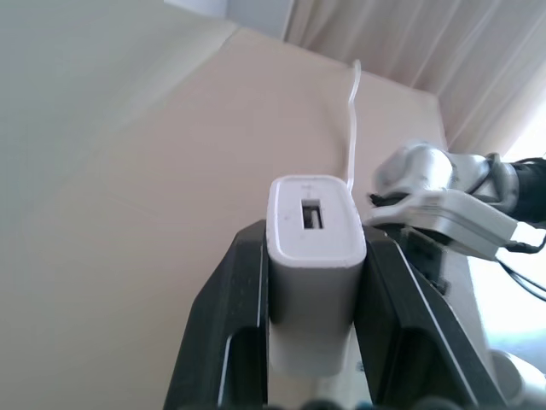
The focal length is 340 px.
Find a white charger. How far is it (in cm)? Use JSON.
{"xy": [313, 228], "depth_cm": 8.2}
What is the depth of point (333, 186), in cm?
9.3
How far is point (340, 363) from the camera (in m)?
0.093
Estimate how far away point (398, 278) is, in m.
0.067
